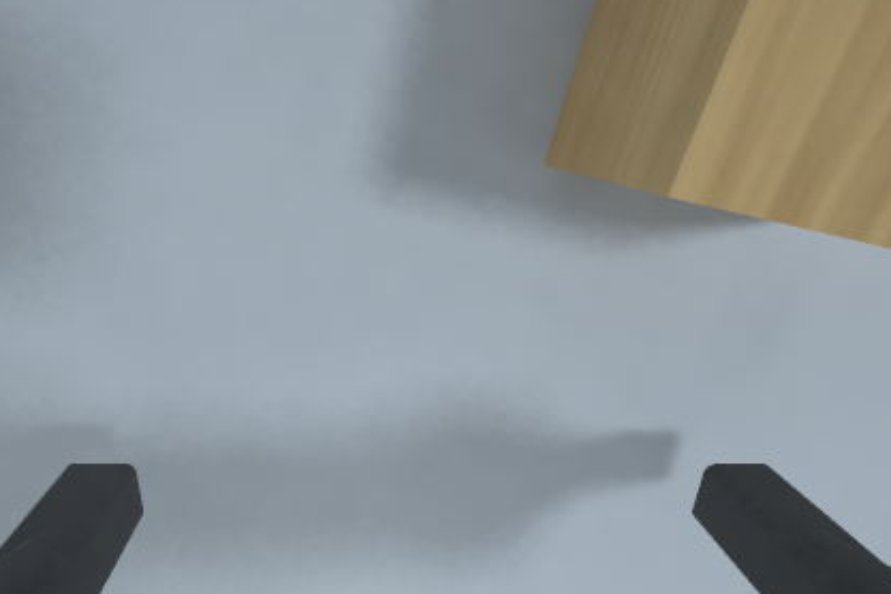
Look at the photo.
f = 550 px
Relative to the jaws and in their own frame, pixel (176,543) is 44 mm to the left, 22 mm down and 14 mm forward.
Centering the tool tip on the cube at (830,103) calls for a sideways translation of 26 mm to the right.
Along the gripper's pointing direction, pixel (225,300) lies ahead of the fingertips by 14 mm.
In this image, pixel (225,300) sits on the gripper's left.
